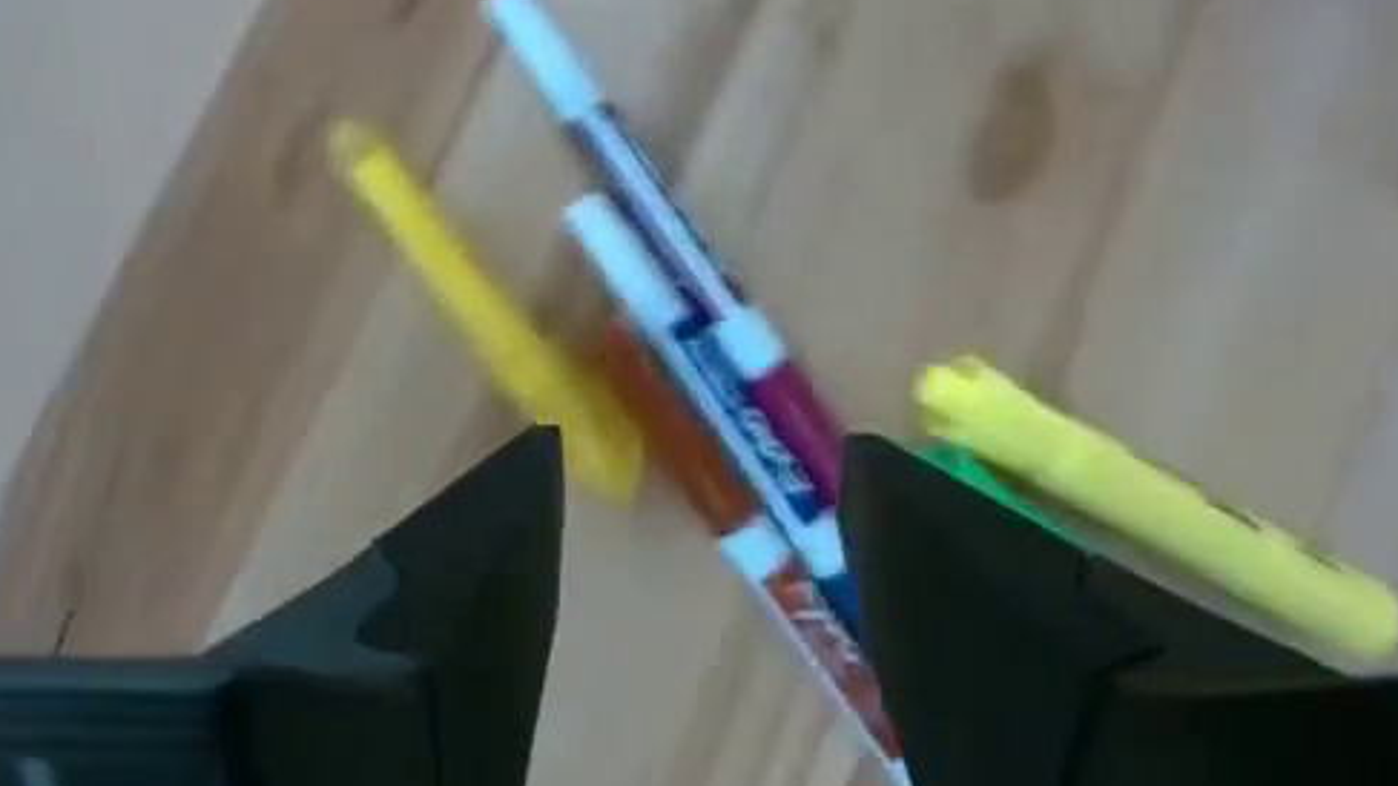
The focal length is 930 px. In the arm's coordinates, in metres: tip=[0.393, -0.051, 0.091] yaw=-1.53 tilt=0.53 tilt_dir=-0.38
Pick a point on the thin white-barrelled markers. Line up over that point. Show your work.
Thin white-barrelled markers: pixel (701, 382)
Spot straight below the gripper: (601, 467)
Gap right in the image ≈ 0.019 m
Gap up in the image ≈ 0.016 m
Image right, in the arm's axes = (cos(yaw), sin(yaw)) = (cos(-1.53), sin(-1.53)) = (0.041, -0.999)
Image up, in the arm's axes = (-sin(yaw), cos(yaw)) = (0.999, 0.041)
Move = gap right · image right + gap up · image up = 0.019 · (0.041, -0.999) + 0.016 · (0.999, 0.041) = (0.017, -0.018) m
Goal = tip + move = (0.393, -0.051) + (0.017, -0.018) = (0.410, -0.069) m
Distance to move = √(0.017² + (-0.018)²) = 0.025 m
Lined up before the move (within 0.02 m)? 0.025 ≥ 0.02, so no
